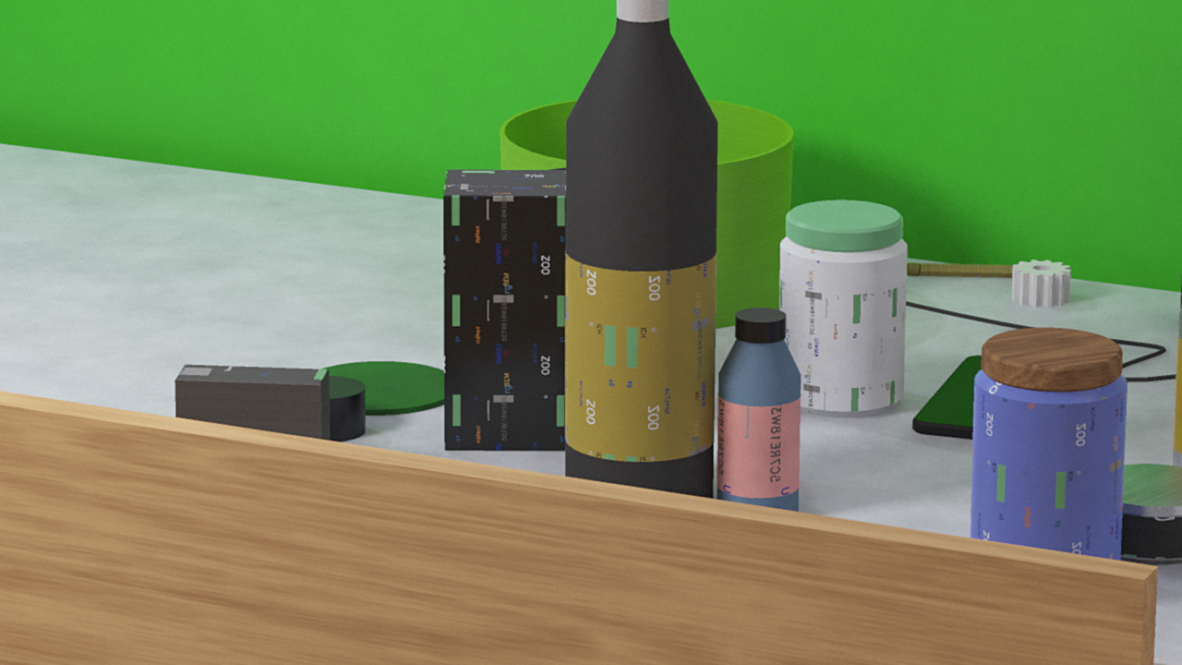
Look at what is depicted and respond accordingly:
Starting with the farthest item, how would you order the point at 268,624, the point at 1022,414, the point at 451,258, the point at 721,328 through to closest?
the point at 721,328
the point at 451,258
the point at 1022,414
the point at 268,624

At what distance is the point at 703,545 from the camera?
7.031ft

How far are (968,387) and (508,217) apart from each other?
13.41 inches

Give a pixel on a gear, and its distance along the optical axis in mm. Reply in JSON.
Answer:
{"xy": [1041, 284], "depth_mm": 3058}

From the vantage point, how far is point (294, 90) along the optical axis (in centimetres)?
338.6

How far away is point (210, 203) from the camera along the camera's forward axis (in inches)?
130.22

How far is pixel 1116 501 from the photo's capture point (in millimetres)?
2496

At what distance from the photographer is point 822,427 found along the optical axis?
2805mm

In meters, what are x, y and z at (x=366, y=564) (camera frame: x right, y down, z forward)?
(-0.112, 0.115, 2.226)

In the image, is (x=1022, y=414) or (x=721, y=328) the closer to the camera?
(x=1022, y=414)

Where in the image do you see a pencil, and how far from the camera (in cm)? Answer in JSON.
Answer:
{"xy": [959, 270], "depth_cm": 312.5}

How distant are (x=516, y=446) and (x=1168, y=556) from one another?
42.7 centimetres

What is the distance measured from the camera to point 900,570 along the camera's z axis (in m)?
2.10

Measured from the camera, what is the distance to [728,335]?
299.2 centimetres

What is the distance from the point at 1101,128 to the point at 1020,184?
0.242ft

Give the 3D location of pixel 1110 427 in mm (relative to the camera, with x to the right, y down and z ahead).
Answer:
(286, 52, 2474)

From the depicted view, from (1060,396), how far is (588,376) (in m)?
0.30

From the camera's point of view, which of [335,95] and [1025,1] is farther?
[335,95]

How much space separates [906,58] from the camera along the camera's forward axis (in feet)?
10.39
